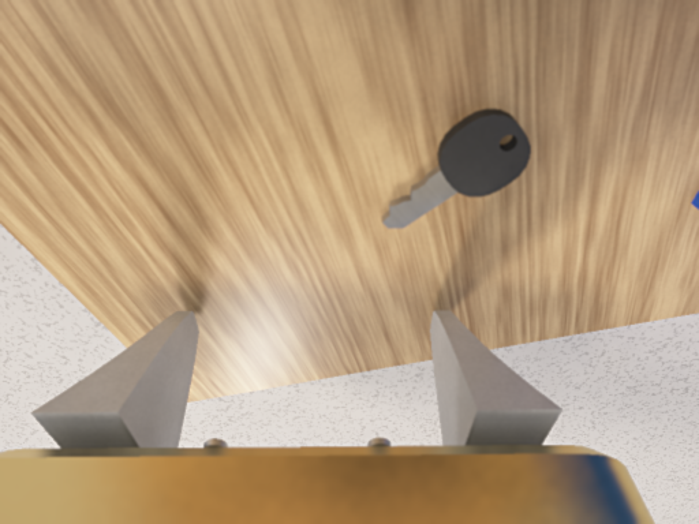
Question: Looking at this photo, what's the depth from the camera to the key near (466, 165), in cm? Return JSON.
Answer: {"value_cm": 10.0}

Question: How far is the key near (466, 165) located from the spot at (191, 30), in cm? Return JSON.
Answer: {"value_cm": 6.5}

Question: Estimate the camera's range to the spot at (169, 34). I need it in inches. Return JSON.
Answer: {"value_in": 3.3}

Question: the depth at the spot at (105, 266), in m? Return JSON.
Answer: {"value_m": 0.125}

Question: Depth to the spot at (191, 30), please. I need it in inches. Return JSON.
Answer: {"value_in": 3.3}

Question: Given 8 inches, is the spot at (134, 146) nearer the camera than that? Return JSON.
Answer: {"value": true}

